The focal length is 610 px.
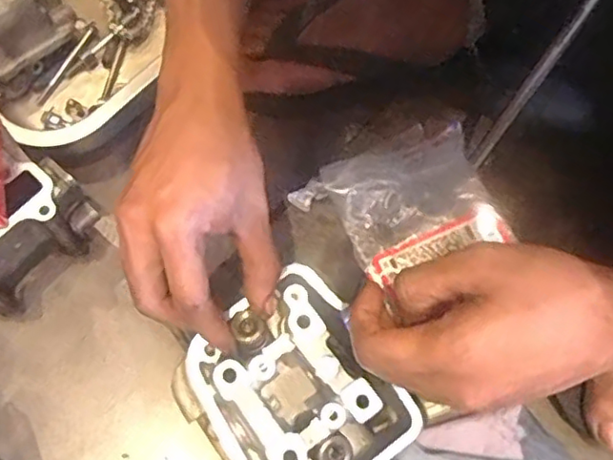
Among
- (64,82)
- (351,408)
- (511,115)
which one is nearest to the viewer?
(351,408)

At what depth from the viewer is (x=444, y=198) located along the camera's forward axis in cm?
34.3

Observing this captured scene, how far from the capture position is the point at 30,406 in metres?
0.408

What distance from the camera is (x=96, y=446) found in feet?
1.315

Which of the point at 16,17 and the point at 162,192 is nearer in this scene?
the point at 162,192

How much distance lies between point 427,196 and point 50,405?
0.943ft

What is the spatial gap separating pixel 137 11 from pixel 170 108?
0.239 meters

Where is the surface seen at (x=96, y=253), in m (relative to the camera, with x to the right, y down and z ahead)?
(-0.159, 0.018, 0.451)

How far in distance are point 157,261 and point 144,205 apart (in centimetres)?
3.1

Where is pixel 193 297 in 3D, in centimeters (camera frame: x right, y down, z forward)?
(-5.8, 3.4, 30.8)

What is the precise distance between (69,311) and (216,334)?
0.169 meters

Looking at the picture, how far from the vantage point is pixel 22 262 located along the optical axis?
40.6cm

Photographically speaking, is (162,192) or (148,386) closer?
(162,192)

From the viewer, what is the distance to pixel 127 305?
43.7 cm

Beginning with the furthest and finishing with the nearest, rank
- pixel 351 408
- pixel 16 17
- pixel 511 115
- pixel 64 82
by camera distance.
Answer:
pixel 64 82
pixel 16 17
pixel 511 115
pixel 351 408

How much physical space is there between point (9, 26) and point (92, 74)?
0.270ft

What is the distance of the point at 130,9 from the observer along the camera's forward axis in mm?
510

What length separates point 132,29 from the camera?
1.686 ft

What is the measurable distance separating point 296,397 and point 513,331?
0.479 feet

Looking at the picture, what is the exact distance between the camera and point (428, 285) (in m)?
0.293

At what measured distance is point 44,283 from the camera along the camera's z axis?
1.439 ft

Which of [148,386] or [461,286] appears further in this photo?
[148,386]

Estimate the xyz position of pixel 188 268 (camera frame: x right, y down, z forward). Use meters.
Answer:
(-0.059, 0.019, 0.302)
